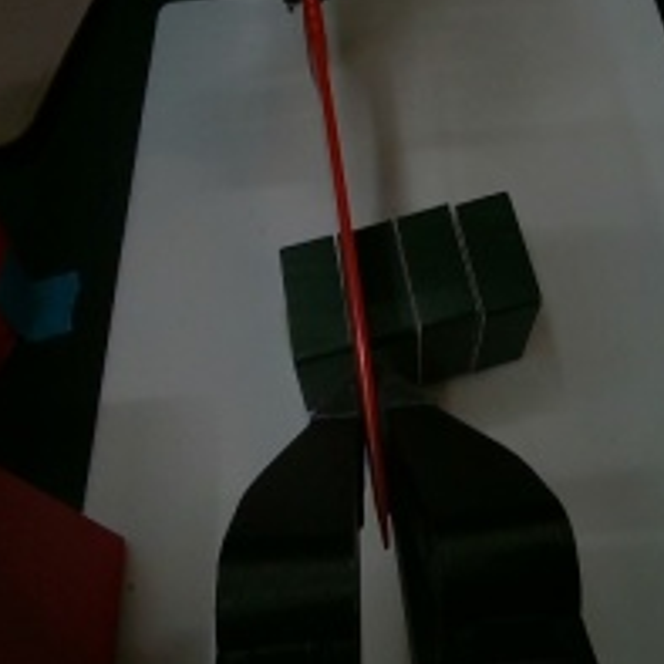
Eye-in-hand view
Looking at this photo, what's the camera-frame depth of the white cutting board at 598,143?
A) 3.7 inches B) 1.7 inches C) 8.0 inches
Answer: C)
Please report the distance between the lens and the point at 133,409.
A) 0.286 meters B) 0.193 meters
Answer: B)
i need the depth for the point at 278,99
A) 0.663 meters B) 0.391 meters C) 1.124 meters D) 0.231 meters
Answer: D)
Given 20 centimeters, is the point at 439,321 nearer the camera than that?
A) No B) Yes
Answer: B)
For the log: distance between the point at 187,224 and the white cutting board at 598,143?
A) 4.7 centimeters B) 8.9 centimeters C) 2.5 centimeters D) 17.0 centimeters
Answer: D)
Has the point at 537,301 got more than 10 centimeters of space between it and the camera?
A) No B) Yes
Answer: B)
